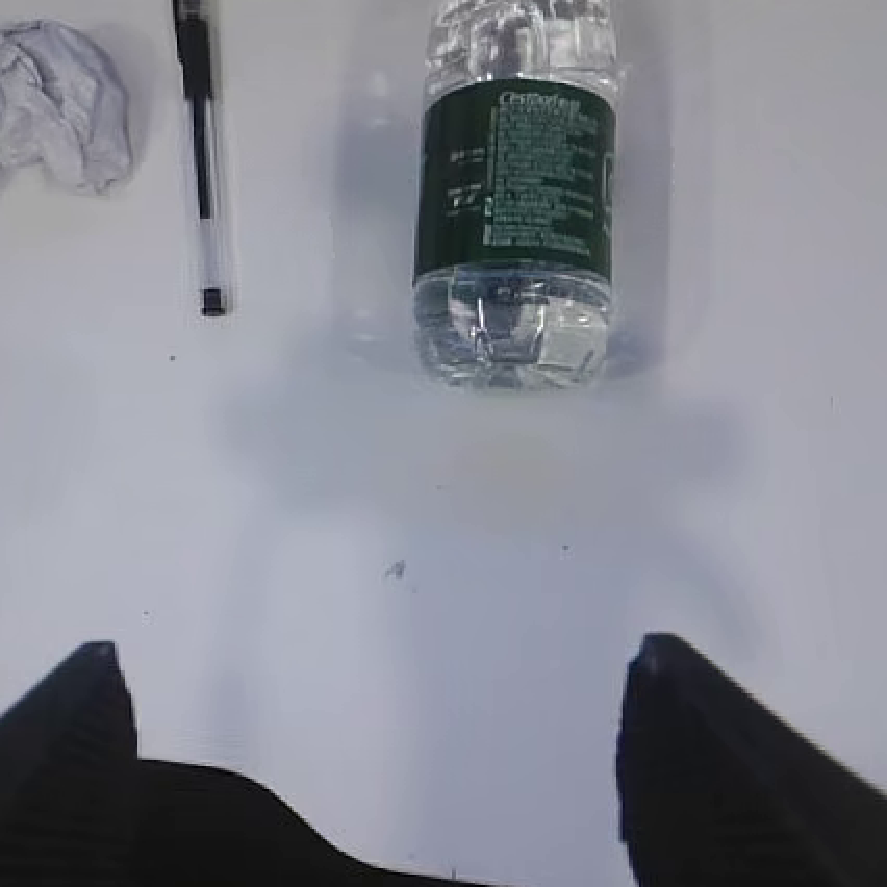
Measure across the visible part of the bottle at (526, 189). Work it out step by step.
True span ≈ 5.7 cm
Edge pixels: (419, 185), (612, 193)
Span in the image = √((612 − 419)² + (193 − 185)²) = 193 px
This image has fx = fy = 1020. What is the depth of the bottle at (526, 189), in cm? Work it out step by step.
Depth = focal length × true span / span in the image = 1020 × 5.7 / 193 = 30.1 cm
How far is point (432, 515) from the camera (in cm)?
34.5
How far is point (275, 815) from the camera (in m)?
0.347
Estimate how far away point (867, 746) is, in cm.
30.4
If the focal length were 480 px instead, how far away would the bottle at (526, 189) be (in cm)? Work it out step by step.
Depth = focal length × true span / span in the image = 480 × 5.7 / 193 = 14.2 cm
